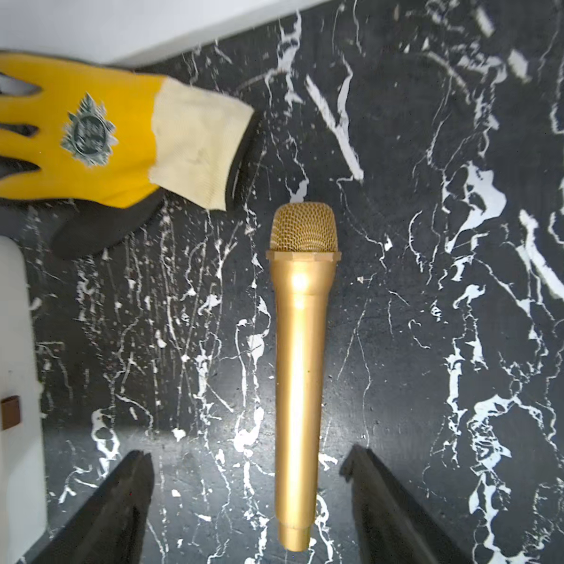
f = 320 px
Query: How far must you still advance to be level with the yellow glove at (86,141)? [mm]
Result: Estimated 193 millimeters.
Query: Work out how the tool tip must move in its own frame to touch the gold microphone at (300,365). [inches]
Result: The gripper should go 1.2 inches right, 2.0 inches down and 4.1 inches forward.
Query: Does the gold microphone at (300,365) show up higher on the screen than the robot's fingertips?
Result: Yes.
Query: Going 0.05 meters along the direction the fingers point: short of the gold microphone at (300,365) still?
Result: Yes.
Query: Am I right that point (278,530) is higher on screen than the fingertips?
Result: No.
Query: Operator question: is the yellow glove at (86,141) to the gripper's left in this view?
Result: Yes.
